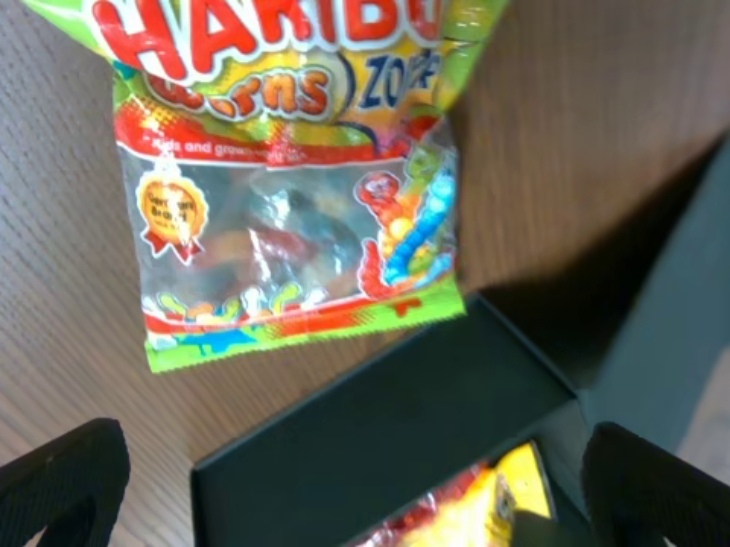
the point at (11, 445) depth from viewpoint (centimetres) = 21.5
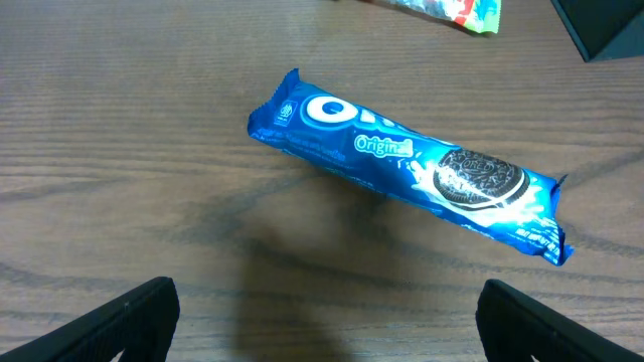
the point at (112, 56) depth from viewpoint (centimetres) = 25.5
